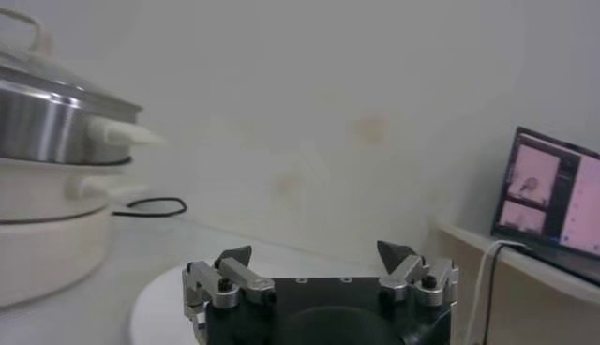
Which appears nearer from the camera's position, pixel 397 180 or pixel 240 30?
pixel 240 30

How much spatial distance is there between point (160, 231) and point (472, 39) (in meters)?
0.816

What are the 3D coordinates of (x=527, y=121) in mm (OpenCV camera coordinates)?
(564, -143, 766)

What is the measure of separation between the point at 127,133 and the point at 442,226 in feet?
2.246

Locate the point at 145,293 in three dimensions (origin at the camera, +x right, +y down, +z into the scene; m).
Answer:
(-0.174, 0.129, 0.341)

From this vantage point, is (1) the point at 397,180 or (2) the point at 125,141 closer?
(2) the point at 125,141

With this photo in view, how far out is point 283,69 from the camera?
0.689 meters

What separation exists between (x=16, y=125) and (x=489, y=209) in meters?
0.897

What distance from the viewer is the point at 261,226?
2.341ft

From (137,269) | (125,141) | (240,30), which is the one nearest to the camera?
(125,141)

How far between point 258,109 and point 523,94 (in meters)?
0.653

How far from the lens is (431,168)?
750mm

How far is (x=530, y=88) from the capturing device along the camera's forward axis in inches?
29.84

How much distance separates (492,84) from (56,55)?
99.9cm

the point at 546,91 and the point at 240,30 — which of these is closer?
the point at 240,30

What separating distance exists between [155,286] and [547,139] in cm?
83.1

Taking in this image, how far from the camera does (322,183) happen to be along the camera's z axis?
0.721 meters

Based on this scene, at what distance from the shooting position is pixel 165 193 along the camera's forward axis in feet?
2.251

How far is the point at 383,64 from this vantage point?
71.1 centimetres

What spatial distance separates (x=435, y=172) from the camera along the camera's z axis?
75.2 centimetres

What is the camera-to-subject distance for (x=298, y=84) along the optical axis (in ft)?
2.280

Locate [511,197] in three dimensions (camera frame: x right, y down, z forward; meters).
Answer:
(0.467, 0.042, 0.684)

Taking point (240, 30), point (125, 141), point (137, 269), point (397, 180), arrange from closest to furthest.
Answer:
1. point (125, 141)
2. point (137, 269)
3. point (240, 30)
4. point (397, 180)
